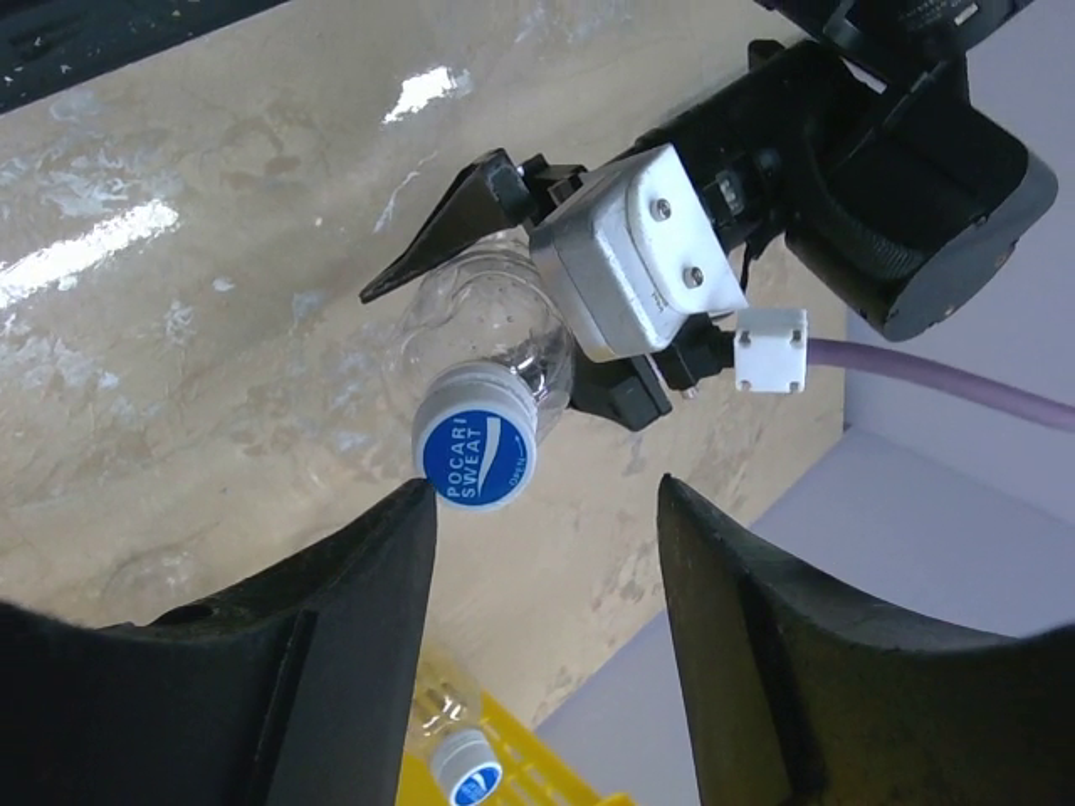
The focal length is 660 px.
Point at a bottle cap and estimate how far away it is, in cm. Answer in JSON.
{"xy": [476, 420], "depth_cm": 15.3}
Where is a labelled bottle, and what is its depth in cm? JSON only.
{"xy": [445, 737], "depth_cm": 33.4}
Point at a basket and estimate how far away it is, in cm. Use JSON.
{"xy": [540, 779], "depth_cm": 42.6}
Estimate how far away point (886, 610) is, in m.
0.079
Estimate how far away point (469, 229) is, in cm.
24.1
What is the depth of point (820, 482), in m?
0.893
